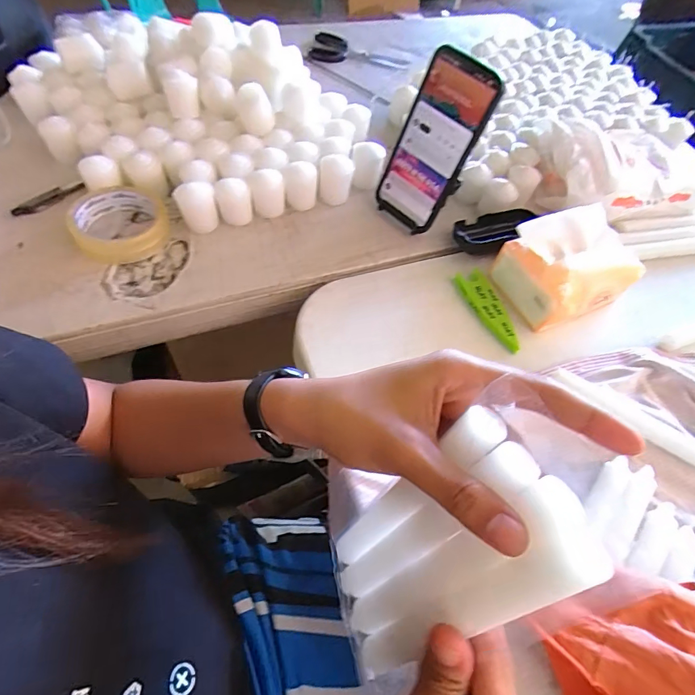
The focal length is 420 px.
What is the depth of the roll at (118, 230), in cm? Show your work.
Edge pixels: (66, 224), (170, 224)
Actual span ≈ 10.9 cm
Span in the image = 170 - 66 = 104 px
Depth = focal length · actual span / span in the image = 420 · 10.9 / 104 = 44.0 cm
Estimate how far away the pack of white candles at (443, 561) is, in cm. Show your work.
Edge pixels: (341, 592), (575, 493)
Actual span ≈ 13.0 cm
Span in the image = √((575 - 341)² + (592 - 493)²) = 254 px
Depth = focal length · actual span / span in the image = 420 · 13.0 / 254 = 21.5 cm
